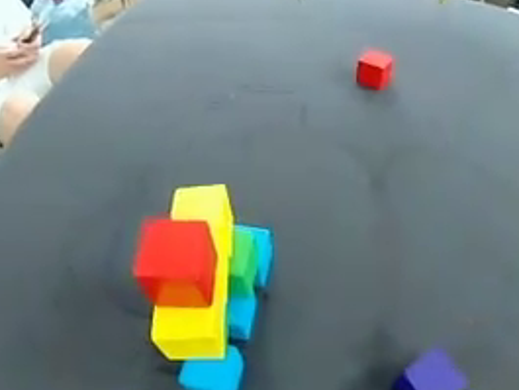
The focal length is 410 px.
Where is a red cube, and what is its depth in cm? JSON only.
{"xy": [175, 261], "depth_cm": 17.2}
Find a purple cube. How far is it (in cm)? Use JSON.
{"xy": [431, 383], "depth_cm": 23.0}
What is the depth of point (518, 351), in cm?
27.0
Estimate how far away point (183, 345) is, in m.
0.191
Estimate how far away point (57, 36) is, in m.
1.453
